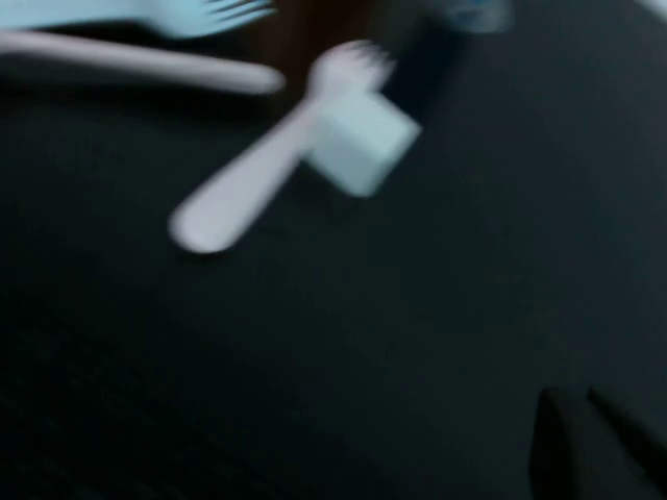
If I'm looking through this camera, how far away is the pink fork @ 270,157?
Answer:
26.9 cm.
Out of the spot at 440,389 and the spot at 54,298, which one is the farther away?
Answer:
The spot at 440,389.
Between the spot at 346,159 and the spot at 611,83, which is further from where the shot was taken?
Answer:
The spot at 611,83.
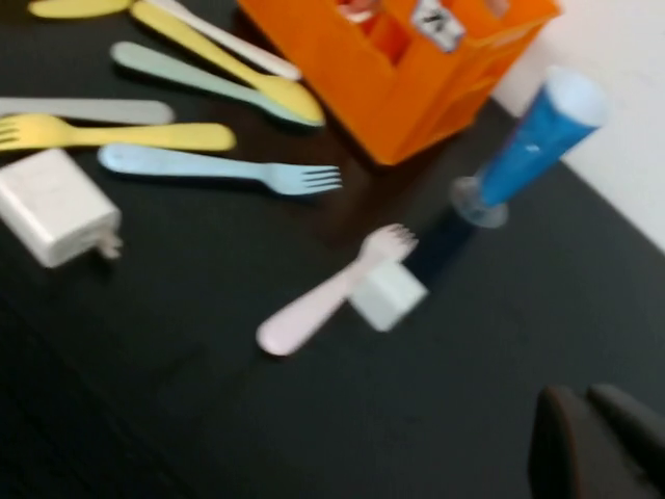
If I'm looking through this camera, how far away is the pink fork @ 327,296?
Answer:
40.8 cm.
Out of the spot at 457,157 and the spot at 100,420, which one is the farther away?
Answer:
The spot at 457,157.
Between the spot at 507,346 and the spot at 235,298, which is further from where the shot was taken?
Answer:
The spot at 507,346.
